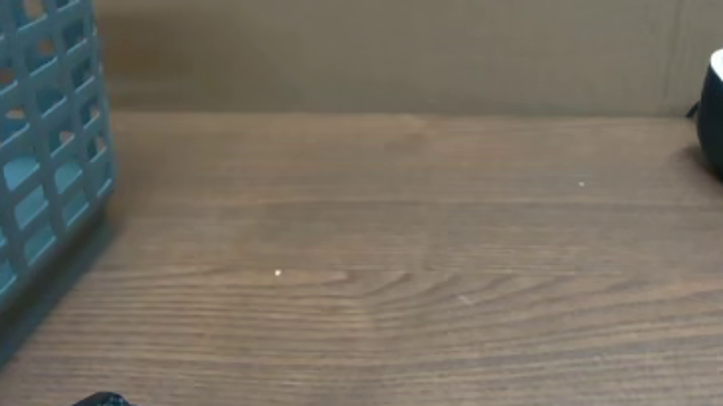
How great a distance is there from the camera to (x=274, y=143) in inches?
22.97

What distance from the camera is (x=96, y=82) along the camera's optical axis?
0.409 meters

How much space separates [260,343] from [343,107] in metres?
0.343

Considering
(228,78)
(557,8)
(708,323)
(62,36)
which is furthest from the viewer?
(228,78)

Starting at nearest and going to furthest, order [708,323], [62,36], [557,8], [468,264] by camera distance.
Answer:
[708,323], [62,36], [468,264], [557,8]

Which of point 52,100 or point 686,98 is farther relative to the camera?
point 686,98

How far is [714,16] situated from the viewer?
531 millimetres

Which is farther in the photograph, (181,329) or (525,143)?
(525,143)

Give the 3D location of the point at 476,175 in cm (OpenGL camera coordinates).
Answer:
(9.2, 2.2, -50.8)

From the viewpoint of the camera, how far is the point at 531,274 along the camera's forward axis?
39.0 cm

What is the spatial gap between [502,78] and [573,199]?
183 mm

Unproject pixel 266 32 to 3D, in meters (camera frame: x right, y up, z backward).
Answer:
(-0.088, 0.162, -0.630)

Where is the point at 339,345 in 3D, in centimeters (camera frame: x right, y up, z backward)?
(-1.1, -7.7, -35.2)

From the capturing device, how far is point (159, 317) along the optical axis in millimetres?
385

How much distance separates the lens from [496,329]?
351mm

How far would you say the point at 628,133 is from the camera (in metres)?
0.554

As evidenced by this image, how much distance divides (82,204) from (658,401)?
0.343 meters

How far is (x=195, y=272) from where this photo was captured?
1.384 ft

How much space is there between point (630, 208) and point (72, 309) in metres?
0.369

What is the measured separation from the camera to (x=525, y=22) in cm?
57.2

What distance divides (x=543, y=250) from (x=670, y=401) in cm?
13.7

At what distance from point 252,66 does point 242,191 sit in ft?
0.613
